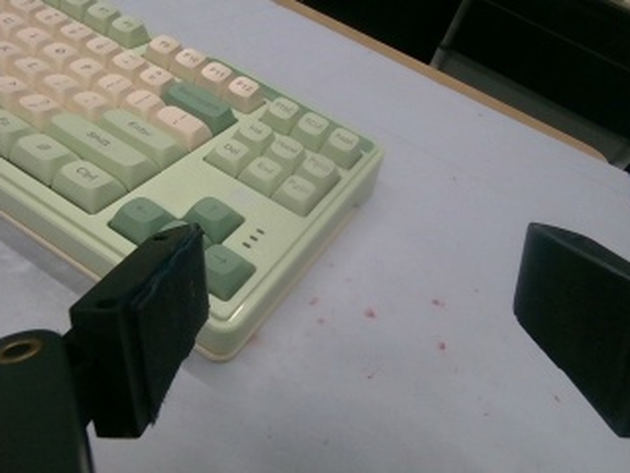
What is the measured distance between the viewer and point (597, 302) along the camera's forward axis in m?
0.075

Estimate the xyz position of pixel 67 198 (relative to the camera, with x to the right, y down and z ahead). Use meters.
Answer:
(-0.098, -0.015, 0.173)

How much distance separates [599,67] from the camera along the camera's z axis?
1.363 meters

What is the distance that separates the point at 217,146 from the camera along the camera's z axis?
20.6 cm

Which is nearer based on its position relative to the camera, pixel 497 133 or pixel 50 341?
pixel 50 341

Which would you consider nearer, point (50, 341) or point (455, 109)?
point (50, 341)

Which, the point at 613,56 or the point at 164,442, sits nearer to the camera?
the point at 164,442

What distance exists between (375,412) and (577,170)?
1.111 ft

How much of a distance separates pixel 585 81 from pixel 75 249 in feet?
5.506

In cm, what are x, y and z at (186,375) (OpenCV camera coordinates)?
(-4.7, 5.1, 15.8)

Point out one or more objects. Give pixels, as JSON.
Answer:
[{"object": "keyboard", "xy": [207, 237]}]

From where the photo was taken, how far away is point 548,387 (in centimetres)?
20.0

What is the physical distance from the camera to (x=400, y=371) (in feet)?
0.602

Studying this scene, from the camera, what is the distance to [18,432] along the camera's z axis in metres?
0.048

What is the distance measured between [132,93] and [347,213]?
12.6 centimetres

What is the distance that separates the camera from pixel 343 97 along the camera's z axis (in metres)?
0.354

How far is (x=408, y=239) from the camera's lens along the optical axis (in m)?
0.248

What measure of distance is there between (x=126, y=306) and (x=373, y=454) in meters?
0.124
